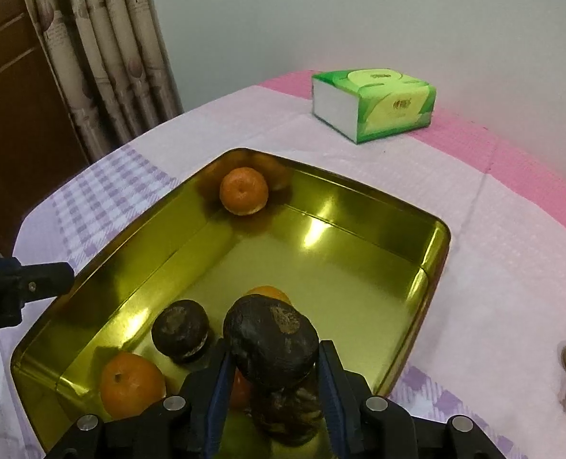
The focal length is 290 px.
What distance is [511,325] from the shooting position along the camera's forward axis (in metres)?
0.152

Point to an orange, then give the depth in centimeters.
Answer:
[244, 190], 22.3 centimeters

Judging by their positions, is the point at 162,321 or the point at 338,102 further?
the point at 338,102

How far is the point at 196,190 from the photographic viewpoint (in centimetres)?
21.5

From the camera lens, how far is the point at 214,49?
0.732m

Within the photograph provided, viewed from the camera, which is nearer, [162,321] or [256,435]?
[256,435]

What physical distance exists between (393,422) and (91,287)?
183mm

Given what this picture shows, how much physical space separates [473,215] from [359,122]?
153 mm

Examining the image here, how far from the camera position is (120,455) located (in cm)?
5.2

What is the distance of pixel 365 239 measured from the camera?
0.688ft

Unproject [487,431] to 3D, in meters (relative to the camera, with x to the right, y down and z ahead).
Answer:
(0.120, 0.108, 0.107)

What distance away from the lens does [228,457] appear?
116mm

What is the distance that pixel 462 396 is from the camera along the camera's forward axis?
126mm

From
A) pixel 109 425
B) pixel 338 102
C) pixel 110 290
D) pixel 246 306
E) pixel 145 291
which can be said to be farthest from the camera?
pixel 338 102

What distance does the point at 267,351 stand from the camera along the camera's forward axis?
0.321ft

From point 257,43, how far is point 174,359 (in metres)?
0.706

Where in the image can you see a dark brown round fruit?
(270, 338)

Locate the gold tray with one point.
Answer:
(430, 281)

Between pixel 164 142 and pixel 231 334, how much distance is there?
33.6 centimetres

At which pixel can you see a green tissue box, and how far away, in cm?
[373, 104], 28.8 cm

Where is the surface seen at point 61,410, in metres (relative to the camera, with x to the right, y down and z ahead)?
(-0.150, 0.115, 0.126)
